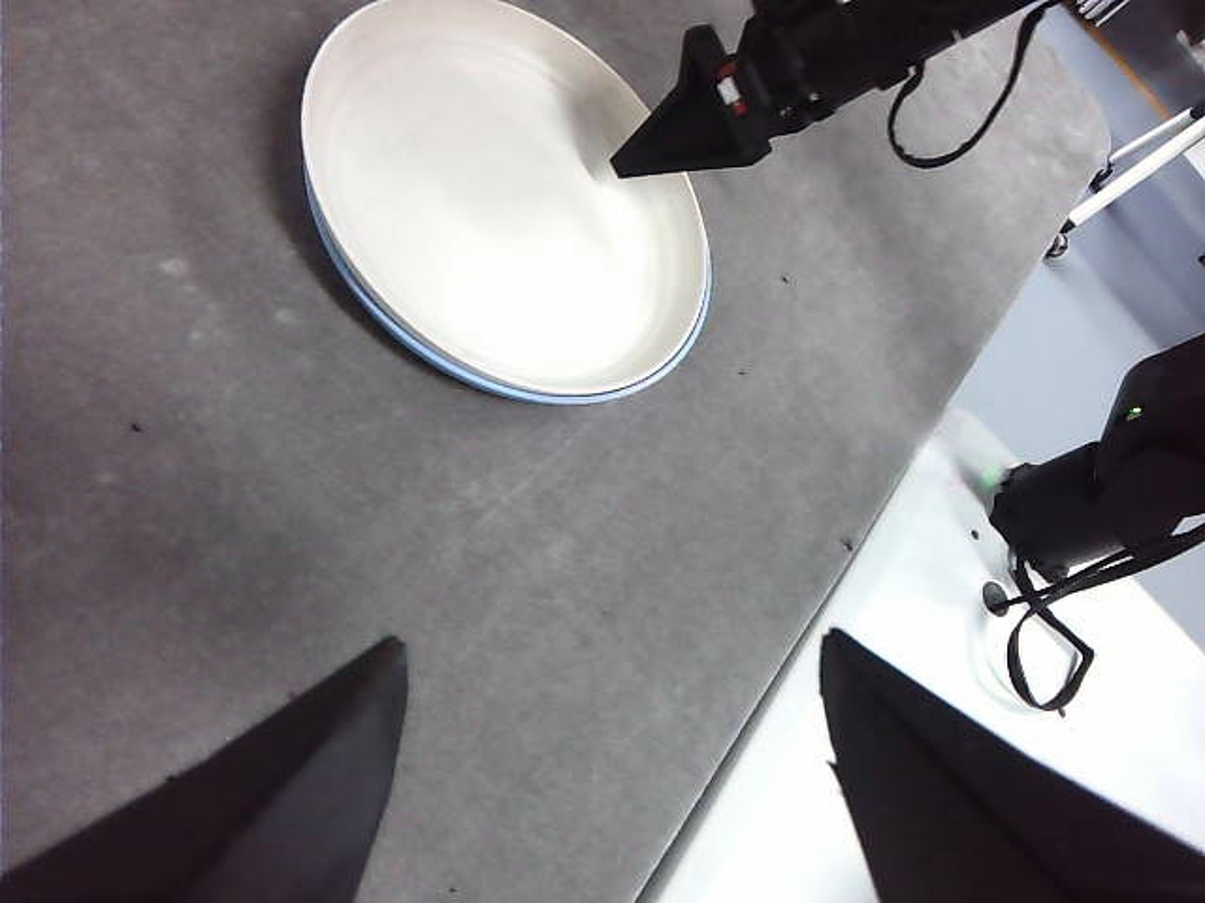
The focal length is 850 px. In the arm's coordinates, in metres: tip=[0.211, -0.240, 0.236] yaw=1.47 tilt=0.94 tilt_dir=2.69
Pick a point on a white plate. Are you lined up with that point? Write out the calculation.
White plate: pixel (492, 189)
Where the gripper would land if it went straight down: (360, 814)
Gap right in the image ≈ 0.022 m
Gap up in the image ≈ 0.284 m
Image right, in the arm's axes = (cos(yaw), sin(yaw)) = (cos(1.47), sin(1.47)) = (0.101, 0.995)
Image up, in the arm's axes = (-sin(yaw), cos(yaw)) = (-0.995, 0.101)
Move = gap right × image right + gap up × image up = 0.022 × (0.101, 0.995) + 0.284 × (-0.995, 0.101) = (-0.280, 0.051) m
Target = tip + move = (0.211, -0.240) + (-0.280, 0.051) = (-0.069, -0.189) m
Distance to move = √((-0.280)² + 0.051²) = 0.285 m
Lined up (within 0.02 m)? 0.285 ≥ 0.02, so no
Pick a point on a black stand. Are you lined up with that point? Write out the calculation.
Black stand: pixel (1092, 510)
Where the gripper would land if it went straight down: (360, 814)
Gap right in the image ≈ 0.340 m
Gap up in the image ≈ 0.152 m
Image right, in the arm's axes = (cos(yaw), sin(yaw)) = (cos(1.47), sin(1.47)) = (0.101, 0.995)
Image up, in the arm's axes = (-sin(yaw), cos(yaw)) = (-0.995, 0.101)
Move = gap right × image right + gap up × image up = 0.340 × (0.101, 0.995) + 0.152 × (-0.995, 0.101) = (-0.117, 0.354) m
Target = tip + move = (0.211, -0.240) + (-0.117, 0.354) = (0.094, 0.114) m
Distance to move = √((-0.117)² + 0.354²) = 0.373 m
Lined up (within 0.02 m)? 0.373 ≥ 0.02, so no
